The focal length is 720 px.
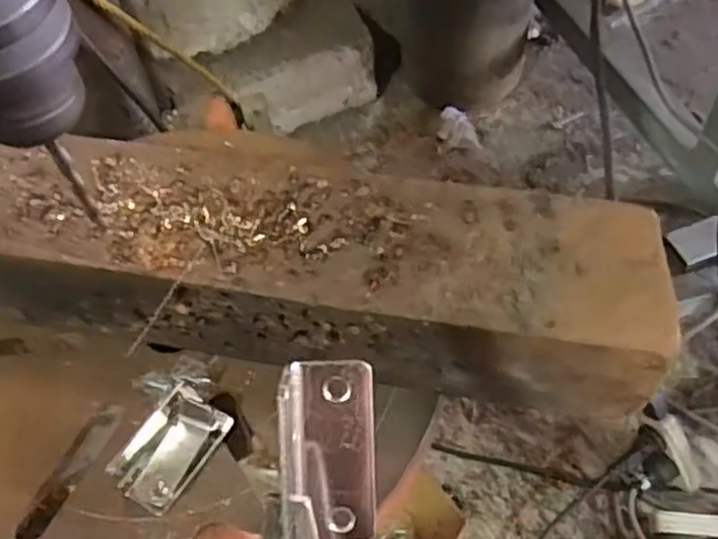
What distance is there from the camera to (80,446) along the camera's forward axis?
381 mm

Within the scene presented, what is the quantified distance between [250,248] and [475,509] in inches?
25.10

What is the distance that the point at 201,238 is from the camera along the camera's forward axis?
0.35 meters

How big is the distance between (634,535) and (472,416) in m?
0.24

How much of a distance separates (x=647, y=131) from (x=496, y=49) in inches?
10.52

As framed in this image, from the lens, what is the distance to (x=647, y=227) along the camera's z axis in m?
0.34

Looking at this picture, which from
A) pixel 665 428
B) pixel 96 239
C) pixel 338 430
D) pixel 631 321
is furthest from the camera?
pixel 665 428

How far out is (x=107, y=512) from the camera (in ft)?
1.18

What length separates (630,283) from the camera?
32.2 cm

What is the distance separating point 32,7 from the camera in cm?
23.1

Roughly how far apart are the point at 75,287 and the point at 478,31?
2.889 ft

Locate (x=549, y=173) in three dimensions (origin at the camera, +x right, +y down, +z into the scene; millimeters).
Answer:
(305, -153, 1153)

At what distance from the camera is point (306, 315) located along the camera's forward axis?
1.131ft

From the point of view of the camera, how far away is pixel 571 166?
1.16 m

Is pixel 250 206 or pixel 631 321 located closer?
pixel 631 321

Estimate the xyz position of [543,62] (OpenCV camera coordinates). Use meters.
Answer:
(0.333, -0.374, 1.301)

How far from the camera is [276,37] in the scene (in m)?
1.19

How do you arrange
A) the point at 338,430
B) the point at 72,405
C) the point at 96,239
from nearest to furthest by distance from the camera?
the point at 338,430 → the point at 96,239 → the point at 72,405

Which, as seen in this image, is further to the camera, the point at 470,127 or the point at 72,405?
the point at 470,127

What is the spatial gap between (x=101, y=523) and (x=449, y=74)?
3.126 feet

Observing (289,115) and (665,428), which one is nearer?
(665,428)

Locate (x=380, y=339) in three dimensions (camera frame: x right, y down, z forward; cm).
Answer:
(1.1, 3.4, 34.8)

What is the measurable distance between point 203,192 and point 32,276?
0.10m
